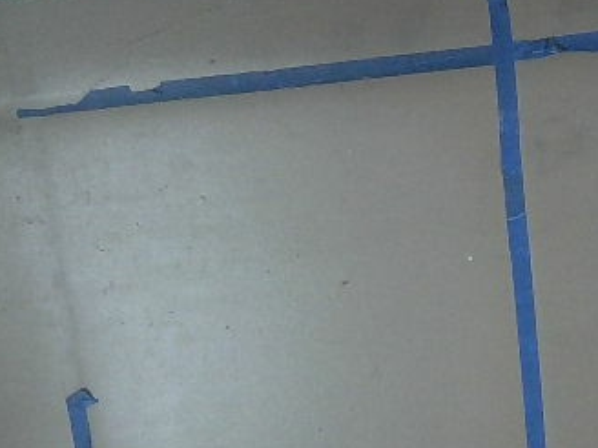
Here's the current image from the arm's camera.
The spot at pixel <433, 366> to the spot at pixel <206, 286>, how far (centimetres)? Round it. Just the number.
13
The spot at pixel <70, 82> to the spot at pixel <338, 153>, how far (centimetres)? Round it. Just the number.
14
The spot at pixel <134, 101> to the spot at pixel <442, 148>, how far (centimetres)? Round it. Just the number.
16
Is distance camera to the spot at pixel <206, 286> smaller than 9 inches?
No.
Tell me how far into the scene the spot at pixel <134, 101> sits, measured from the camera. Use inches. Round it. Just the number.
18
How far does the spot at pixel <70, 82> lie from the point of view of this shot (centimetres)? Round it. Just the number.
45
